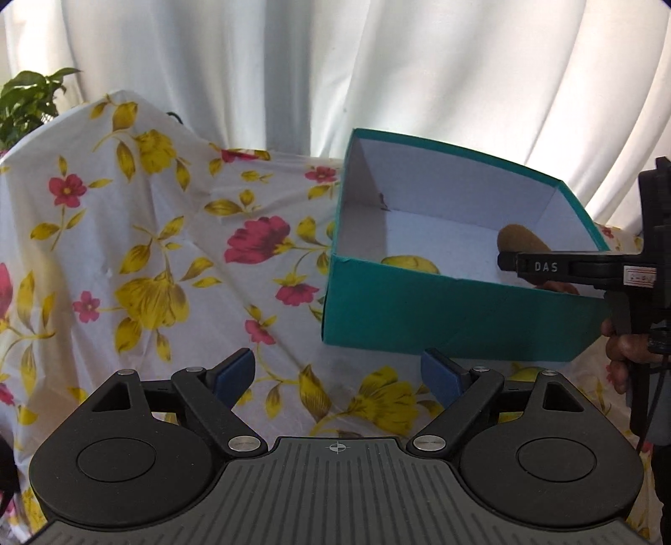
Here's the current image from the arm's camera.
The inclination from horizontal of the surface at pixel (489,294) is 90 degrees.
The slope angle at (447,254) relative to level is 1 degree.
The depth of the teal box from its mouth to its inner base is 104 millimetres.
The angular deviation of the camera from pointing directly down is 40 degrees.
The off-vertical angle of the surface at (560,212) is 0 degrees.
